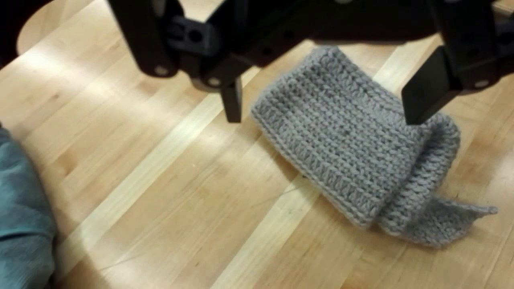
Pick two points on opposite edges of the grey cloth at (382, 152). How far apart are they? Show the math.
Actual size ≈ 17.3 cm
Opposite edges: (295, 68), (465, 233)
Size in the image = √((465 - 295)² + (233 - 68)²) = 237 px
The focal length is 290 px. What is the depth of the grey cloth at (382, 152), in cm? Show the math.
Depth = focal length × actual size / size in the image = 290 × 17.3 / 237 = 21.2 cm
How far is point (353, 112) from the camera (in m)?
0.227
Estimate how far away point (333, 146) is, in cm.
21.8
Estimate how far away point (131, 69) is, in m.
0.288
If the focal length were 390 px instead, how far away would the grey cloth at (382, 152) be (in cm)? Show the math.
Depth = focal length × actual size / size in the image = 390 × 17.3 / 237 = 28.5 cm
